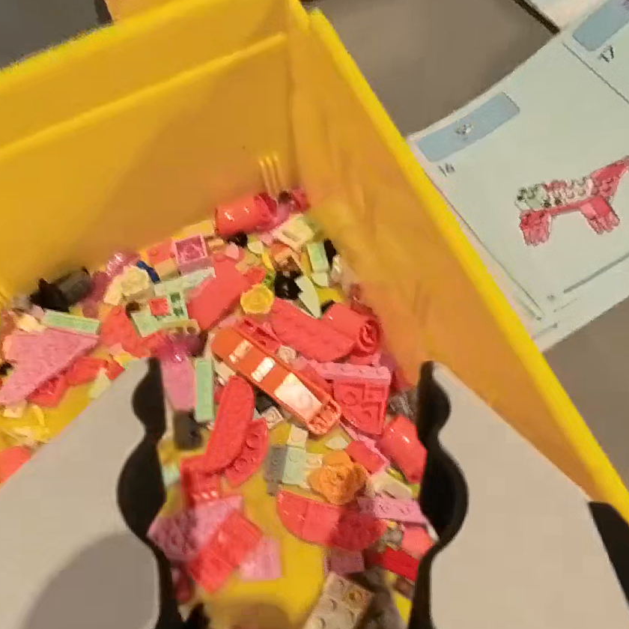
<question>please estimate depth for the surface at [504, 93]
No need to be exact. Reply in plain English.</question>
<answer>About 35 cm from the camera.</answer>
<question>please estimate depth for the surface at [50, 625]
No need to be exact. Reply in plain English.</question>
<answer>About 7 cm from the camera.</answer>
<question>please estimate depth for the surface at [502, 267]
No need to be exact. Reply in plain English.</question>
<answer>About 30 cm from the camera.</answer>
